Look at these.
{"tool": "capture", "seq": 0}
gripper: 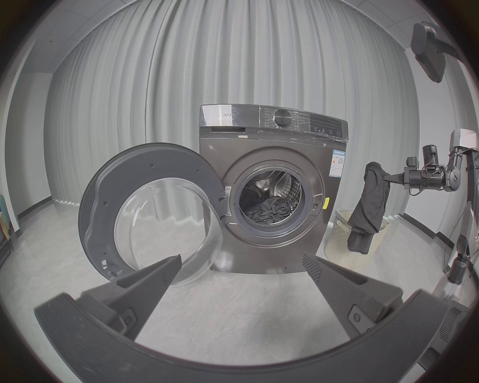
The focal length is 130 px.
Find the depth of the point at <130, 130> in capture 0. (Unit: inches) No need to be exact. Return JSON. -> {"answer_in": 34}
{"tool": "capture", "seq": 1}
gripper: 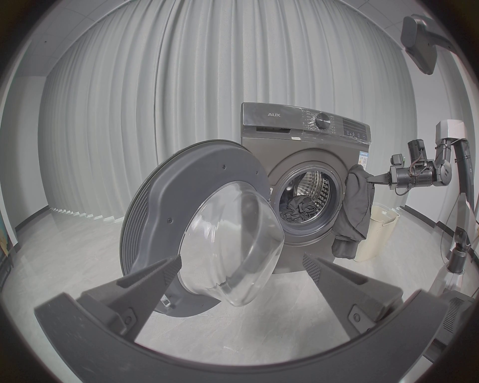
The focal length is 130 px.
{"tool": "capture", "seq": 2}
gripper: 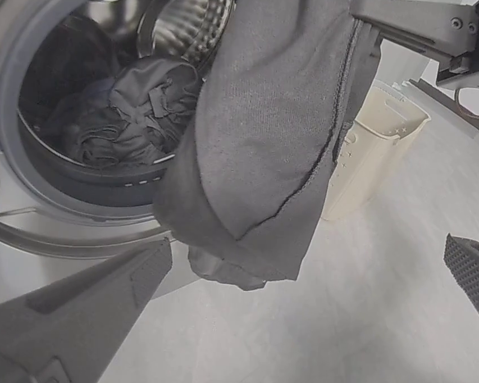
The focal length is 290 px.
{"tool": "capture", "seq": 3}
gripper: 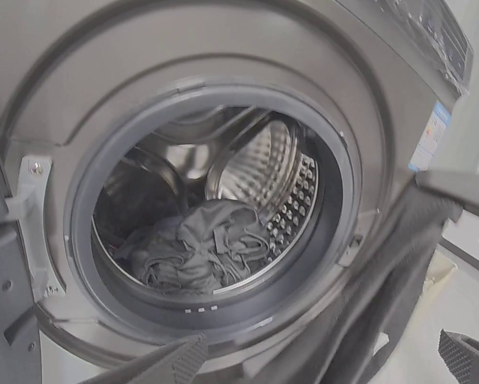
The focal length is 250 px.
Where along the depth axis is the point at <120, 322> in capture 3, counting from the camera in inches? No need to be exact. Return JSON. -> {"answer_in": 10}
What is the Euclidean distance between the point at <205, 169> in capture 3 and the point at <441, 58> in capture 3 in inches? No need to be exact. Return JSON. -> {"answer_in": 18}
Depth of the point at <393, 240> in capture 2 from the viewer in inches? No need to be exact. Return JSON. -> {"answer_in": 35}
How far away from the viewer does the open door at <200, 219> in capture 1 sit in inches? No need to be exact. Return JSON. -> {"answer_in": 8}
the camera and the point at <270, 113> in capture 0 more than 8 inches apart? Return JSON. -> {"answer": true}
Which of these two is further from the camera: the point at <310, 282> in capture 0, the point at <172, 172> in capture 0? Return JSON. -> {"answer": "point at <310, 282> in capture 0"}
